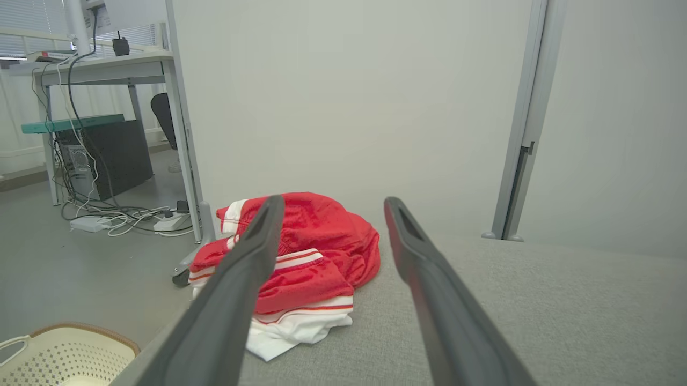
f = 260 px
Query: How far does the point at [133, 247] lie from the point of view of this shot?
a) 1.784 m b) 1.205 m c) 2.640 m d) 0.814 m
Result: b)
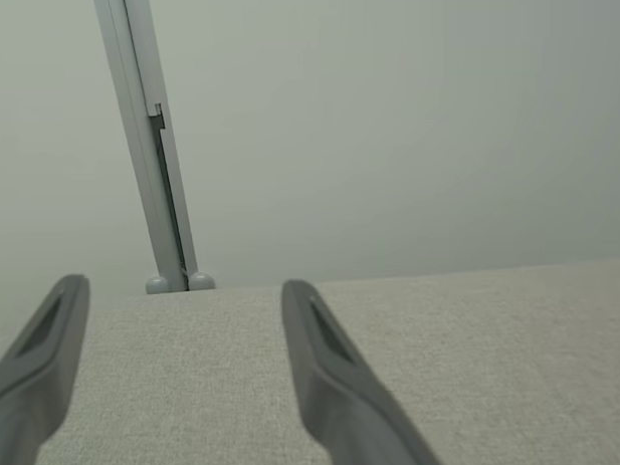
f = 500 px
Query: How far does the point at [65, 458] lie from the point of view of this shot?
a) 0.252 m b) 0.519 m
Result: a)
